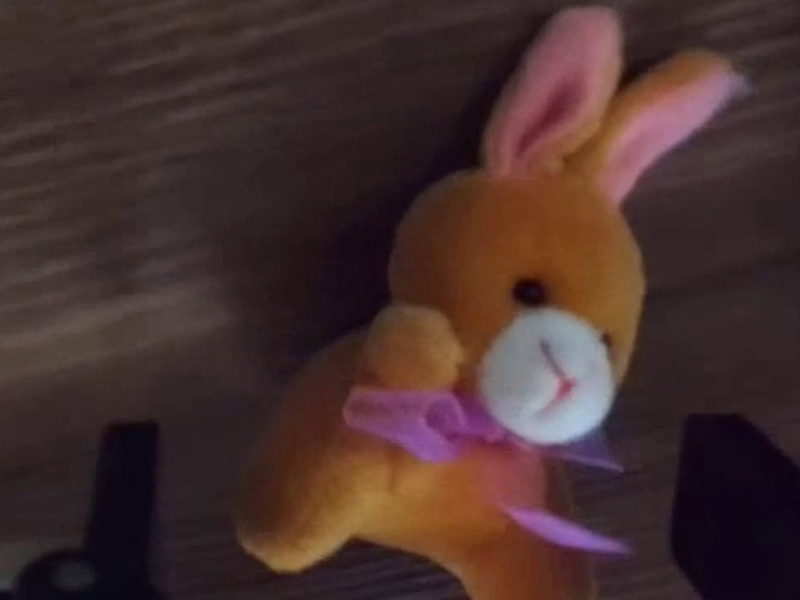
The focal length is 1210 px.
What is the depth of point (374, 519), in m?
0.167
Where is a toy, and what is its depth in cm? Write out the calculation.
Position in the image: (470, 316)
Endpoints: (416, 555), (587, 9)
Size in the image = sqrt((587 - 416)^2 + (555 - 9)^2) = 572 px
Actual size: about 7.9 cm
Depth = focal length * actual size / size in the image = 1210 * 7.9 / 572 = 16.7 cm
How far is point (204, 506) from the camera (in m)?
0.212
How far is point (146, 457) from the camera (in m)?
0.149
